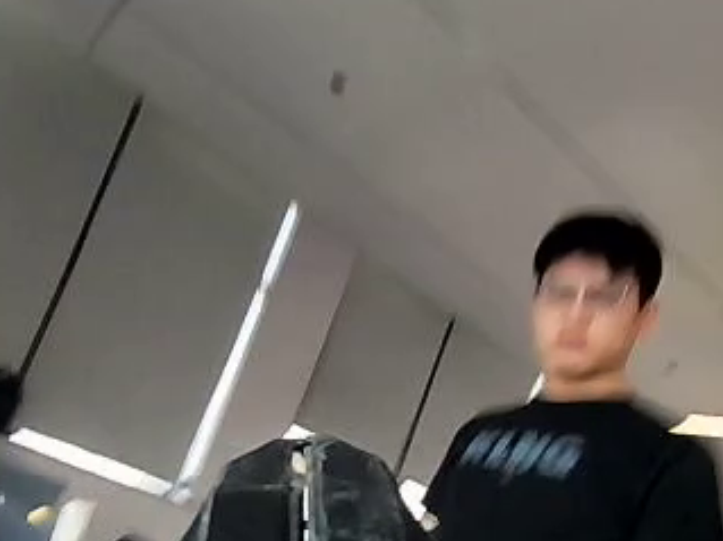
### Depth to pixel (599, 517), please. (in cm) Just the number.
92.2

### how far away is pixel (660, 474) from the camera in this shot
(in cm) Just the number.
93.9

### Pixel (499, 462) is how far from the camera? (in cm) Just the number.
102.9

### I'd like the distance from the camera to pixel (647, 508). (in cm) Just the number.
92.1

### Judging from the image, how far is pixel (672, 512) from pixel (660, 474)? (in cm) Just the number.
5.3

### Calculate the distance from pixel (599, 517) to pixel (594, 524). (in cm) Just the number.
1.1

